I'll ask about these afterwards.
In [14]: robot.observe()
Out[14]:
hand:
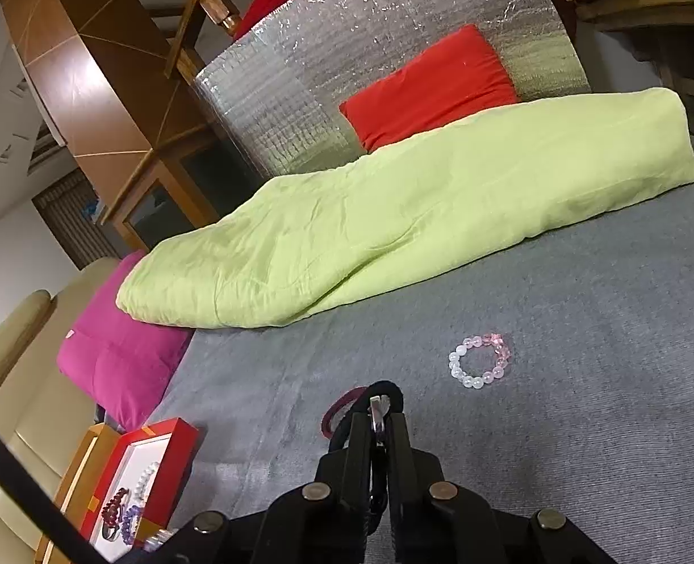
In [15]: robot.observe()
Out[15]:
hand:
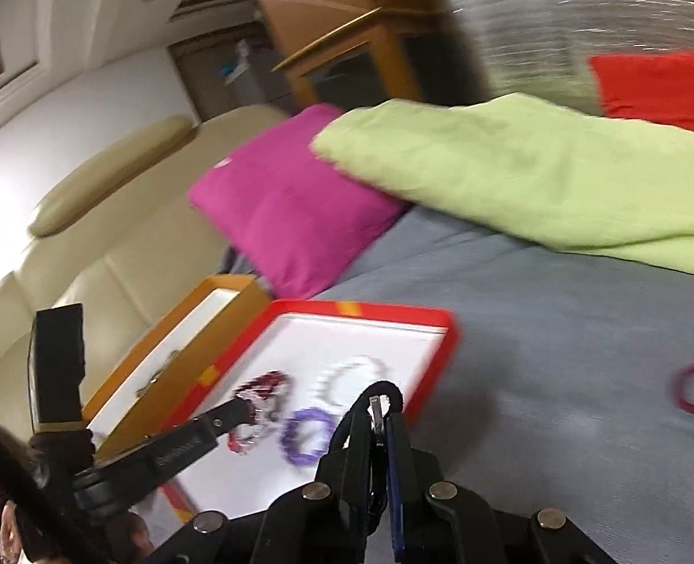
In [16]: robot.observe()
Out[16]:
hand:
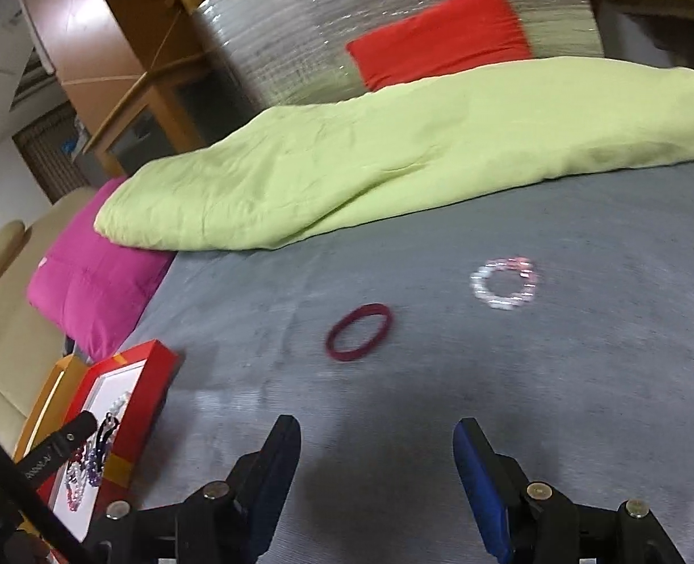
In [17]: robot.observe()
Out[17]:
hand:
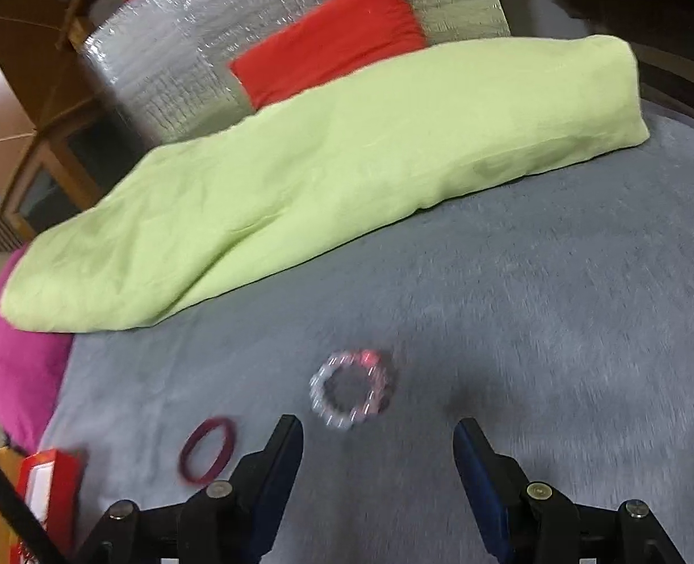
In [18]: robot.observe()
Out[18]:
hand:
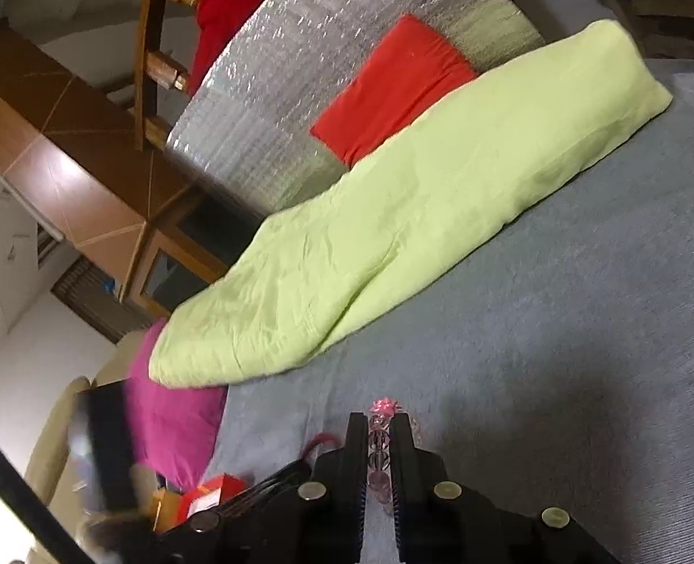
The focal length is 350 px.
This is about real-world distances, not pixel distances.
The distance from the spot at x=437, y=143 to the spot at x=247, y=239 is 865 mm.
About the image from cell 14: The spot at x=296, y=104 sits 890 mm from the camera.
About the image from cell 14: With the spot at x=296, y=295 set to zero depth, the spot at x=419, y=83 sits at 279 mm.
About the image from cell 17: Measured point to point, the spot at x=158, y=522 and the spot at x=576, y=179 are 306 mm apart.
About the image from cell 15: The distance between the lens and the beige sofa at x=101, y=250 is 623 mm.
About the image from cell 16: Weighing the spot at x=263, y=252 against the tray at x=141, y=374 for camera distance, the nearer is the tray at x=141, y=374.
